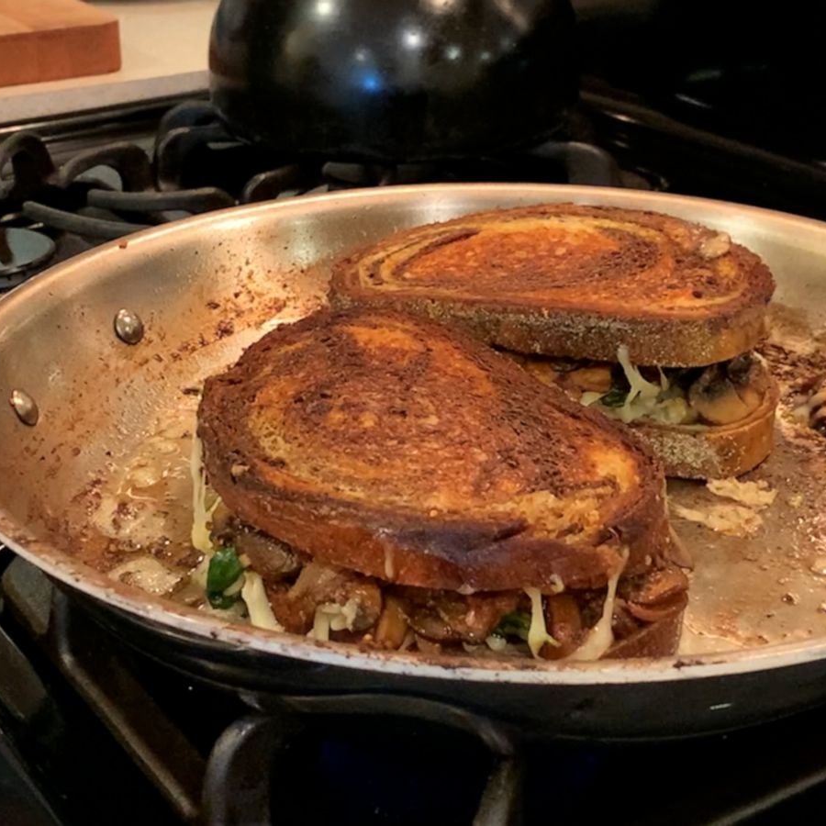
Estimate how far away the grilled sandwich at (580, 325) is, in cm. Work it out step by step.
Endpoints: (361, 249), (765, 459)
Physical span: about 14.9 cm
Apparent span = sqrt((765 - 361)^2 + (459 - 249)^2) = 455 px
Focal length: about 1380 px
Distance = focal length * physical span / apparent span = 1380 * 14.9 / 455 = 45.2 cm
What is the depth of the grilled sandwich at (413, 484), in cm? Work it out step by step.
Endpoints: (204, 478), (665, 478)
Physical span: about 11.6 cm
Apparent span = 665 - 204 = 461 px
Distance = focal length * physical span / apparent span = 1380 * 11.6 / 461 = 34.7 cm
